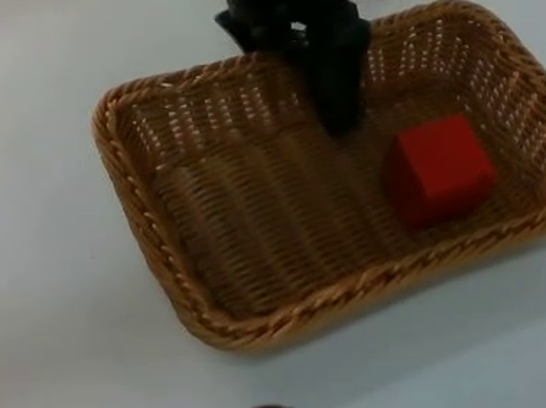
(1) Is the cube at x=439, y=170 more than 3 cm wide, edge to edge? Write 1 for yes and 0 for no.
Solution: 1
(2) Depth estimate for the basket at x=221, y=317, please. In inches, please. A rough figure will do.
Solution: 19 in
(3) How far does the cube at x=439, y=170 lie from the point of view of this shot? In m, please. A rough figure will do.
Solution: 0.54 m
